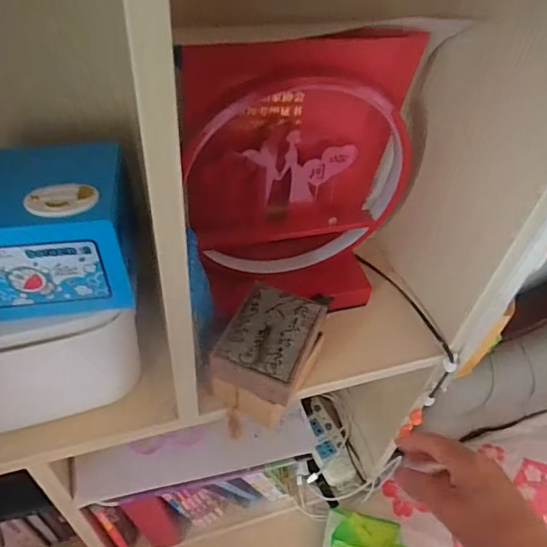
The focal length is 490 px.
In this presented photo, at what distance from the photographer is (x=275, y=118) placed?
0.452m

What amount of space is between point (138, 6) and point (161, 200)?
0.105 metres

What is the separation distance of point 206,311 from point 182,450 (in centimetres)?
22.3

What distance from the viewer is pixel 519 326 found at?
100.7 cm

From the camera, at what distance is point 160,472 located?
0.589 metres

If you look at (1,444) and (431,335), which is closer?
(1,444)

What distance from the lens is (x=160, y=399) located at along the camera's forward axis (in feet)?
1.647

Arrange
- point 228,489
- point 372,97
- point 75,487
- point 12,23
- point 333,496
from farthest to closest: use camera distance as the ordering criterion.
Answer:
point 333,496
point 228,489
point 75,487
point 372,97
point 12,23

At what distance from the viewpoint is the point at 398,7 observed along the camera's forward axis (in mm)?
454

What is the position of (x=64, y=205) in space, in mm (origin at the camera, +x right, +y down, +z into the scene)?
(-142, -46, 332)

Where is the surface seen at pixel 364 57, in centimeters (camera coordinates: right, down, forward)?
(8.0, -18.9, 42.8)

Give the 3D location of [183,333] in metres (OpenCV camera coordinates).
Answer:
(-0.070, 0.047, 0.380)

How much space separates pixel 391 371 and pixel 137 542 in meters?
0.547

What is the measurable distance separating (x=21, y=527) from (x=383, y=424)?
564 mm

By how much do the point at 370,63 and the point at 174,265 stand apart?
0.260m

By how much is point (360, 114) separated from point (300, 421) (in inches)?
15.97

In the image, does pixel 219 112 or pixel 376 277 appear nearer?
pixel 219 112

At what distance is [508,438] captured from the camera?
1.205 meters

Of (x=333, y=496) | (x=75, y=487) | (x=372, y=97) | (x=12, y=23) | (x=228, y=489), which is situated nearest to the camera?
(x=12, y=23)

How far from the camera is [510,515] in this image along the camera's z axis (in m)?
0.348

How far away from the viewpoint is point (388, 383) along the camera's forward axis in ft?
2.647

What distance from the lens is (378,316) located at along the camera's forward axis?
59.5 centimetres

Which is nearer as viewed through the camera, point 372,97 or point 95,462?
point 372,97
